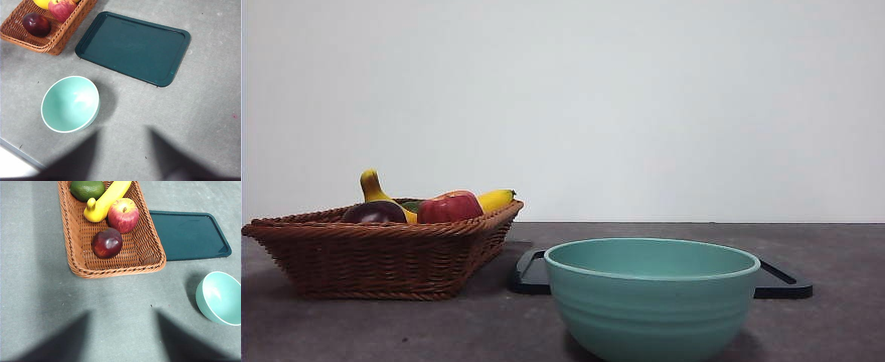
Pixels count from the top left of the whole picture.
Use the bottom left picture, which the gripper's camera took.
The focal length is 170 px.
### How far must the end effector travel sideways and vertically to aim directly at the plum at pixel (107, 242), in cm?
3 cm left, then 1 cm up.

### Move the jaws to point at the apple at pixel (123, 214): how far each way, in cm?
0 cm left, then 6 cm up.

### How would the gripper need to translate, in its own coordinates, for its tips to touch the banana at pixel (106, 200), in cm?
4 cm left, then 9 cm up, then 32 cm forward.

